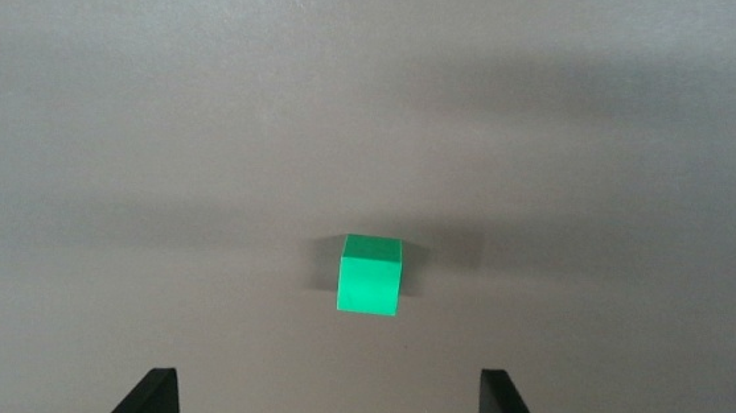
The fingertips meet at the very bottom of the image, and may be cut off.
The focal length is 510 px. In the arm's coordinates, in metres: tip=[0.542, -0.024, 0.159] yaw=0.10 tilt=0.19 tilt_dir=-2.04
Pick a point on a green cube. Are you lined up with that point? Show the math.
Green cube: pixel (371, 259)
Spot straight below the gripper: (363, 277)
Offset right in the picture ~ 0.005 m
Offset up in the picture ~ 0.010 m
Picture right, in the arm's axes = (cos(yaw), sin(yaw)) = (cos(0.10), sin(0.10)) = (0.995, 0.100)
Picture up, in the arm's axes = (-sin(yaw), cos(yaw)) = (-0.100, 0.995)
Move = offset right * picture right + offset up * picture up = 0.005 * (0.995, 0.100) + 0.010 * (-0.100, 0.995) = (0.004, 0.010) m
New position = tip + move = (0.542, -0.024) + (0.004, 0.010) = (0.546, -0.014) m
Length of the move = sqrt(0.004**2 + 0.010**2) = 0.011 m
Lined up (within 0.02 m)? 0.011 < 0.02, so yes
